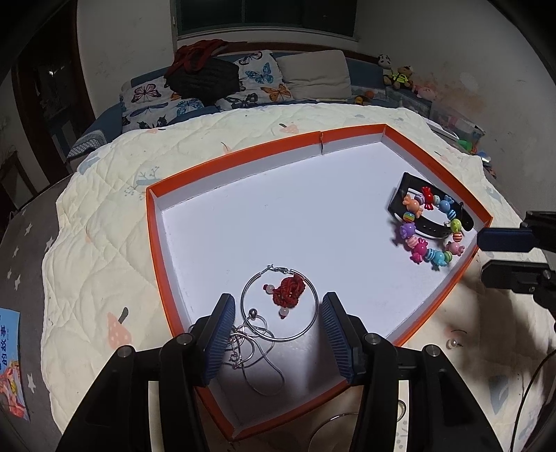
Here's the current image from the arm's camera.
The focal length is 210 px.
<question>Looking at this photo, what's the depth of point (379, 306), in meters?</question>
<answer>0.130 m.</answer>
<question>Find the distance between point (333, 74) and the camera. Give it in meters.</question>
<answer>1.277 m.</answer>
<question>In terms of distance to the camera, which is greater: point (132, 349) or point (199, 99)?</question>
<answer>Point (199, 99).</answer>
